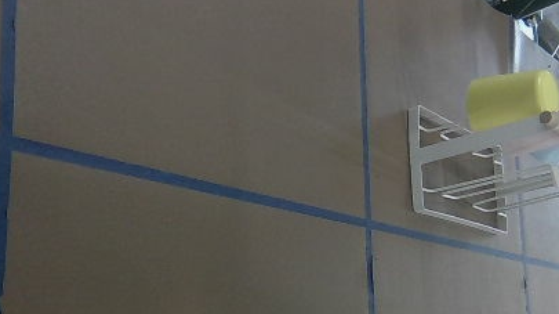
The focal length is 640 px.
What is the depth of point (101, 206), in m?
0.460
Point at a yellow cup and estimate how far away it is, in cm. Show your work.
Pixel: (497, 98)
Edge pixels: (505, 75), (517, 120)
Apparent size = √((517 − 505)² + (120 − 75)²) = 47 px
Real size ≈ 5.4 cm
Depth = focal length × real size ÷ apparent size = 640 × 5.4 ÷ 47 = 73.5 cm
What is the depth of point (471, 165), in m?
0.897
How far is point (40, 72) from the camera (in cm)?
43.9
